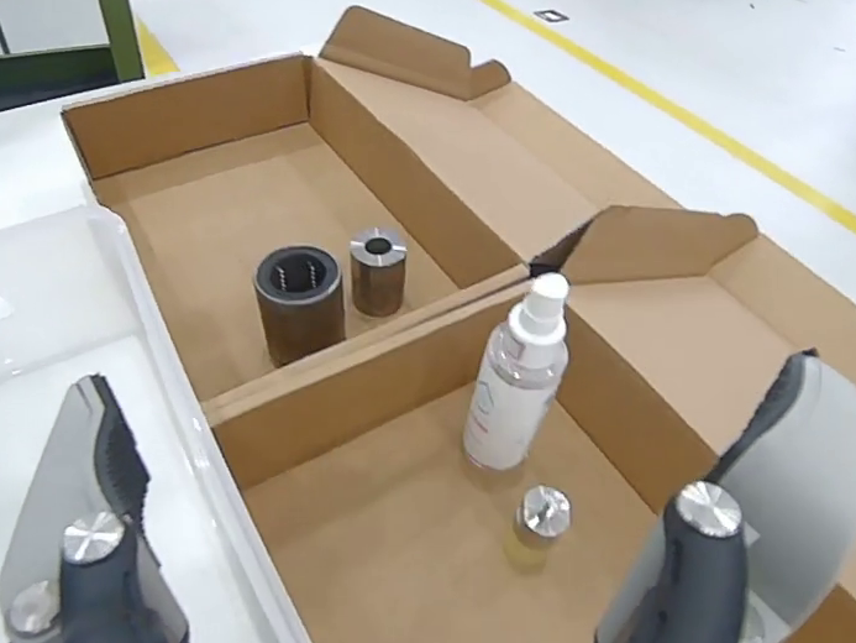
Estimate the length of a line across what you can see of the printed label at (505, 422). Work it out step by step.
Actual size ≈ 3.8 cm
Opposite edges: (471, 408), (535, 434)
Size in the image = √((535 − 471)² + (434 − 408)²) = 69 px
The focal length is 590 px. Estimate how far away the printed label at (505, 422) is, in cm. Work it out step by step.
Depth = focal length × actual size ÷ size in the image = 590 × 3.8 ÷ 69 = 32.5 cm
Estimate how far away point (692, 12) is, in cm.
255.0
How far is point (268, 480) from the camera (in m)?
0.338
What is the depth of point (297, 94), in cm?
54.7
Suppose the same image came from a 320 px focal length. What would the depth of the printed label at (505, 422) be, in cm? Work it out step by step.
Depth = focal length × actual size ÷ size in the image = 320 × 3.8 ÷ 69 = 17.6 cm
